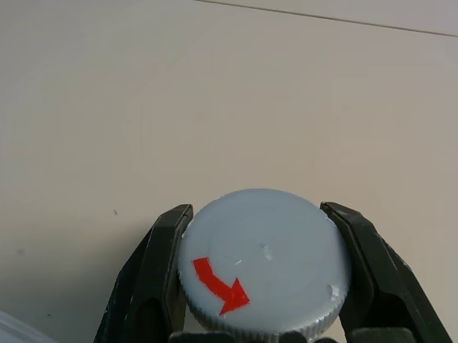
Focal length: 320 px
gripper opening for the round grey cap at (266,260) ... 51 mm.
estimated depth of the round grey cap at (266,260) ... 91 mm.
